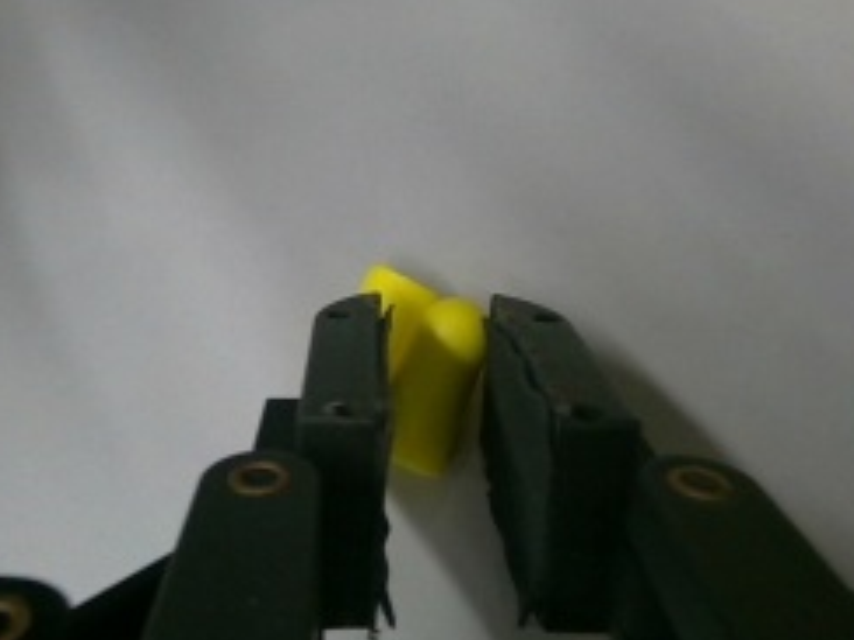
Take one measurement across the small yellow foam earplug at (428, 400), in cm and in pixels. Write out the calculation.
Real span ~ 2.2 cm
Endpoints: (408, 467), (459, 299)
Span in pixels = sqrt((459 - 408)**2 + (467 - 299)**2) = 176 px
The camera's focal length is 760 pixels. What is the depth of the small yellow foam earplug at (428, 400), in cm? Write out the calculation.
Distance from the camera = focal length * real span / span in pixels = 760 * 2.2 / 176 = 9.5 cm
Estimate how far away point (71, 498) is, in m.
0.128
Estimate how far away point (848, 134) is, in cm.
11.4
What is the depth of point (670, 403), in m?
0.107
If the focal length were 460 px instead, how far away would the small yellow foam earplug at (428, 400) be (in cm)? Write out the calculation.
Distance from the camera = focal length * real span / span in pixels = 460 * 2.2 / 176 = 5.8 cm
